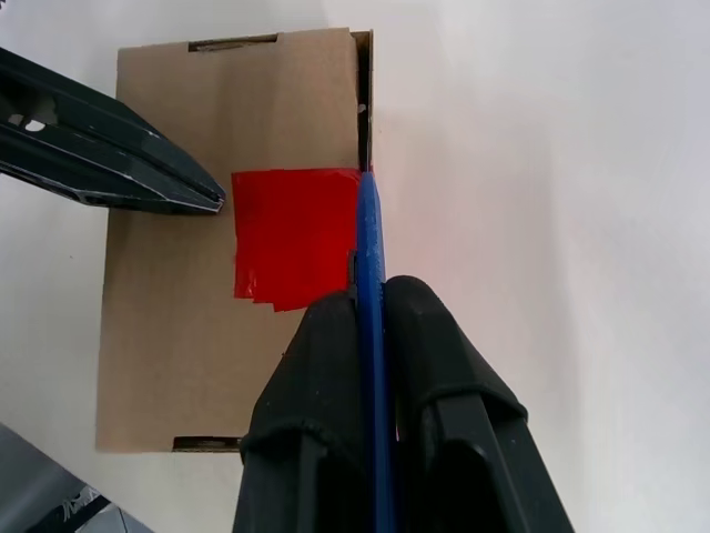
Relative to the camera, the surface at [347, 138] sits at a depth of 14.1 centimetres.
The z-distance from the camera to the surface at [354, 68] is 14.6 centimetres.
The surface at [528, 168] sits 20.5 centimetres from the camera.
